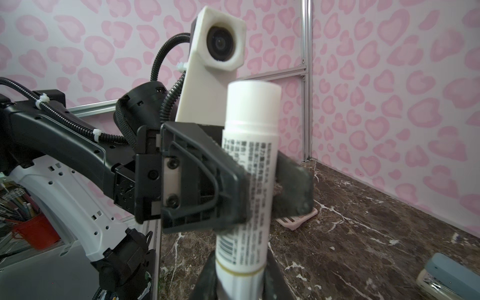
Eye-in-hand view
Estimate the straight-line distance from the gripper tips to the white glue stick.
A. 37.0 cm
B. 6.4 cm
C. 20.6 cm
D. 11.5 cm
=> B
